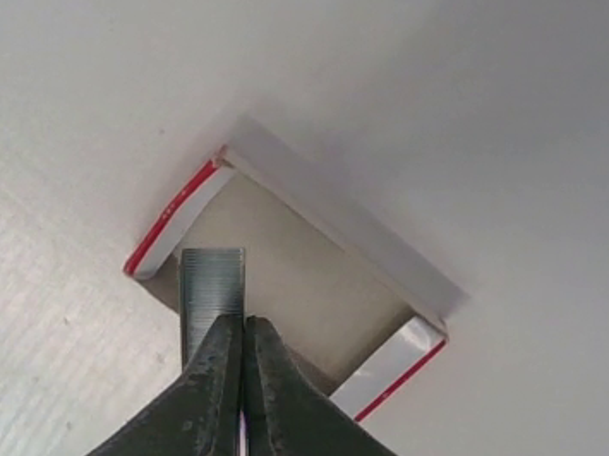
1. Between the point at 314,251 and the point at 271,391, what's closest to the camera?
The point at 271,391.
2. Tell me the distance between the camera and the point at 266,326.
Approx. 130 mm.
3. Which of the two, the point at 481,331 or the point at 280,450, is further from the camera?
The point at 481,331.
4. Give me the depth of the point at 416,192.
Approx. 170 mm.
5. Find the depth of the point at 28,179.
Approx. 176 mm.
